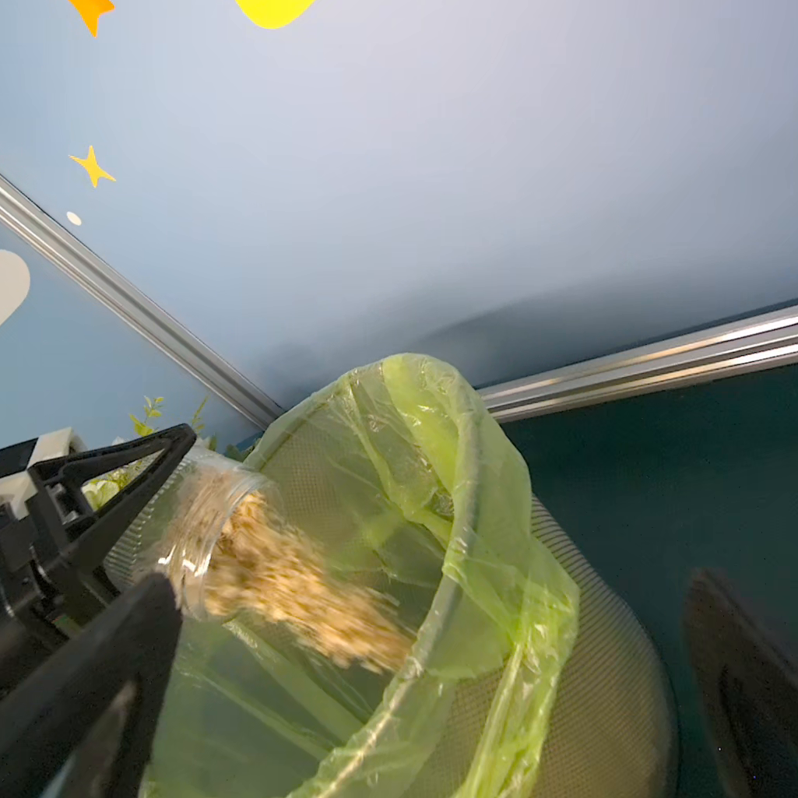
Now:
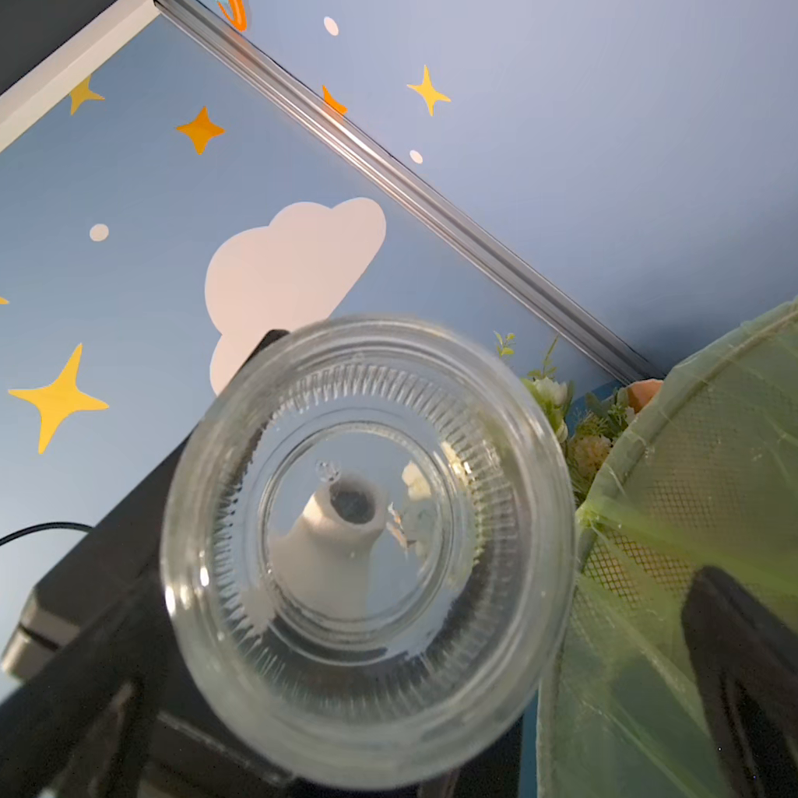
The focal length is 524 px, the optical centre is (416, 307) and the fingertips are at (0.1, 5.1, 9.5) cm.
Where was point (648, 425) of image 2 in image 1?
[253, 466]
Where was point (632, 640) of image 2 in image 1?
[226, 625]
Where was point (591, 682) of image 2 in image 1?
[193, 661]
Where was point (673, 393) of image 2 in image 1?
[270, 443]
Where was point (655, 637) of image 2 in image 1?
[245, 618]
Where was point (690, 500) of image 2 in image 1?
[281, 515]
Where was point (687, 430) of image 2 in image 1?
[279, 467]
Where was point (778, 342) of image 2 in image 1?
[329, 407]
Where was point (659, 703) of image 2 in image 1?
[240, 661]
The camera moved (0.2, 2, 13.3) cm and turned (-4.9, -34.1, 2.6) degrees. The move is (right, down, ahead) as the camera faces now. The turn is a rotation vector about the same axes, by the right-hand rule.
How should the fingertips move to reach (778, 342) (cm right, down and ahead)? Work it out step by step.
Same point in image 1: (329, 407)
Lens distortion: small
With the camera's turn undone = (329, 407) rotated by (4.9, 34.1, -2.6) degrees = (660, 363)
Shift in x = 660 - 778 = -118 px
Pixels from centre = 660 - 416 = 244 px
Depth = (focal length * move right - pixels from centre * move ahead) / shift = (524 * 0.2 - 244 * 13.3) / (-118) = (104.8 - 3245.2) / (-118) = -3140.4 / (-118) = 26.6 cm
Right of the camera = (x - centre x) * depth / focal length = (778 - 416) * 26.6 / 524 = 18.4 cm
Down from the camera = (y - centre y) * depth / focal length = (342 - 307) * 26.6 / 524 = 1.8 cm
Offset = (right, down, depth) - fingertips = (18.4, 1.8, 26.6) - (0.1, 5.1, 9.5) = (18.3, -3.3, 17.1) cm
Is that point where the fingertips would close? no
